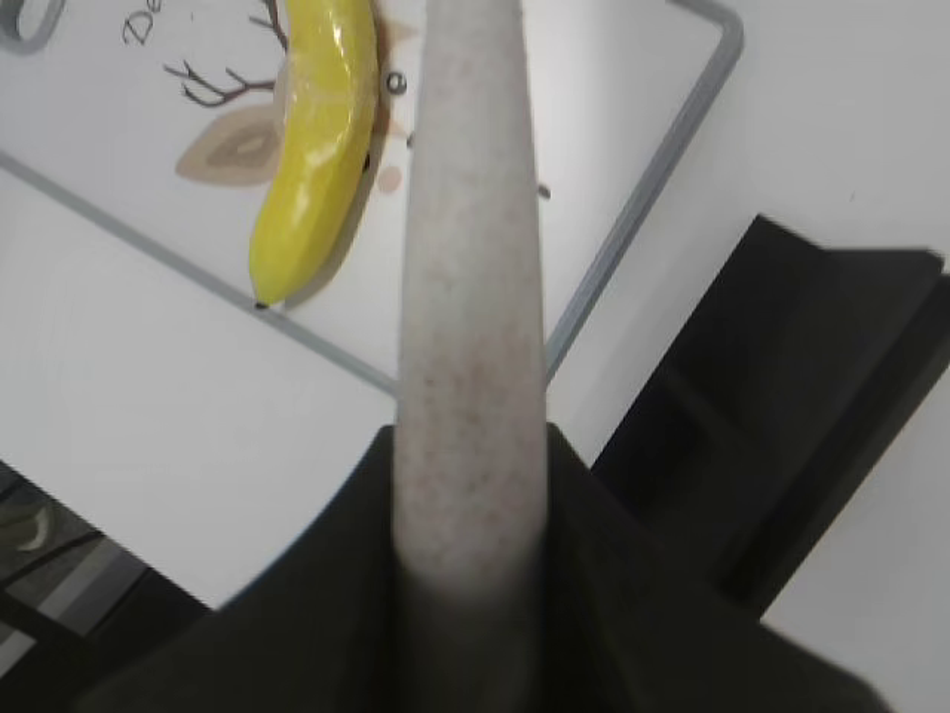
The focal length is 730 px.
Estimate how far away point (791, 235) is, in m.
0.30
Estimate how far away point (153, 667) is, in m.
0.06
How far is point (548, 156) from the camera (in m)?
0.32
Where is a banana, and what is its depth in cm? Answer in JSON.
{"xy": [331, 60], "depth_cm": 30.7}
